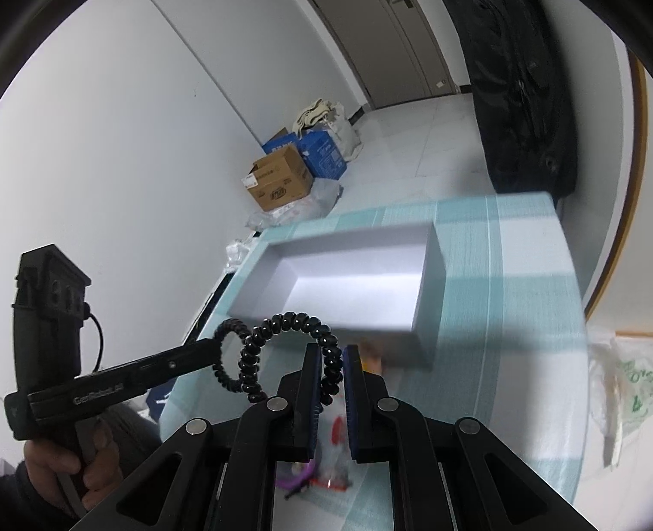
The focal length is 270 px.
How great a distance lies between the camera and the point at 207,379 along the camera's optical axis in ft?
0.919

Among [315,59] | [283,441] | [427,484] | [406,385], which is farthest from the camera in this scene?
[315,59]

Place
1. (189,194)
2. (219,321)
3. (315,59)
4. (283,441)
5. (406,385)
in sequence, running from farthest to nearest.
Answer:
1. (315,59)
2. (189,194)
3. (219,321)
4. (406,385)
5. (283,441)

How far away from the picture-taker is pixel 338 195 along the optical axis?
128.8 cm

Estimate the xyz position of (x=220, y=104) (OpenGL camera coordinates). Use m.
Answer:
(-0.543, 0.835, -1.101)

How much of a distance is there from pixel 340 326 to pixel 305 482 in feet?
0.405

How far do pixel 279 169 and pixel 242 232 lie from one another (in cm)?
36.8

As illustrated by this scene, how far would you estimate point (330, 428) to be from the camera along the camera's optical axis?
0.585 feet

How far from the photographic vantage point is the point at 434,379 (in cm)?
16.7

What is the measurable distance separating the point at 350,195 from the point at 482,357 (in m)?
1.187

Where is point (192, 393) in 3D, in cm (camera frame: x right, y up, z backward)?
(-17.1, -15.8, -27.6)

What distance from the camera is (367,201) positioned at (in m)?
1.172

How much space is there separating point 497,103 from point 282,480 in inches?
19.69

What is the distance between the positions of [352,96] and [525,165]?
231.2cm

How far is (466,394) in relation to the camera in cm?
14.7

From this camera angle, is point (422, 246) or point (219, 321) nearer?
point (422, 246)

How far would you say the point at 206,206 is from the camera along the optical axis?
1.106 metres

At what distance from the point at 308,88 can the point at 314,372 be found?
2.033 m

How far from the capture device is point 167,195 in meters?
0.954

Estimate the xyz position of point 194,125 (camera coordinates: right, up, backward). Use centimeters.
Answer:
(-61.5, 66.3, -100.8)

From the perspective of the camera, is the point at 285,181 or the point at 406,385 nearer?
the point at 406,385

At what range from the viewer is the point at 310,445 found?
0.201 feet

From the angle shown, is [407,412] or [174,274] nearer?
[407,412]
